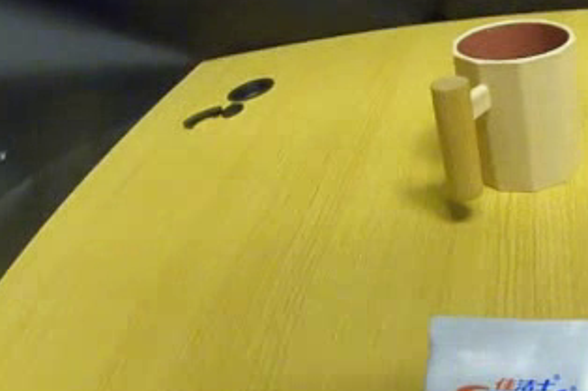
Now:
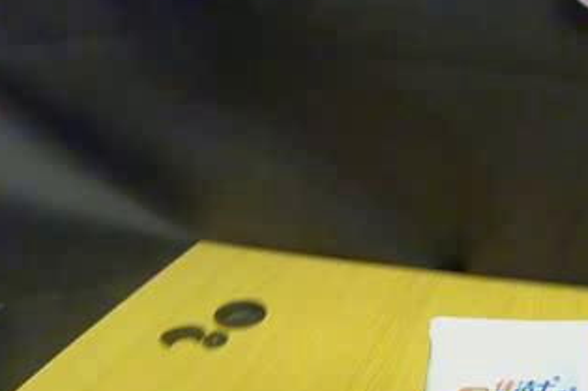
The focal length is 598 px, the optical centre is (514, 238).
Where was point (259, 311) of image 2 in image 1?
[266, 84]
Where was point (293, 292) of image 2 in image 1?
[294, 66]
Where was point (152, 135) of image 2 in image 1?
out of view
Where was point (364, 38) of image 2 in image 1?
out of view
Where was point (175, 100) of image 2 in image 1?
out of view
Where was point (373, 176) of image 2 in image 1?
out of view
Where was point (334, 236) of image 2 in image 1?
[324, 16]
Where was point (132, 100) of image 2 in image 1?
out of view
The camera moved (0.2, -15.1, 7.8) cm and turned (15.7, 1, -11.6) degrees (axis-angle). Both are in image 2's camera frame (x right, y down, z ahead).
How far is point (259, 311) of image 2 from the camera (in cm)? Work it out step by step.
Same point in image 1: (266, 84)
Lens distortion: too large to triangulate
Estimated depth ≈ 54.1 cm
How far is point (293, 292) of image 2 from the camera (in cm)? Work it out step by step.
Same point in image 1: (294, 66)
Lens distortion: too large to triangulate
Estimated depth ≈ 58.0 cm
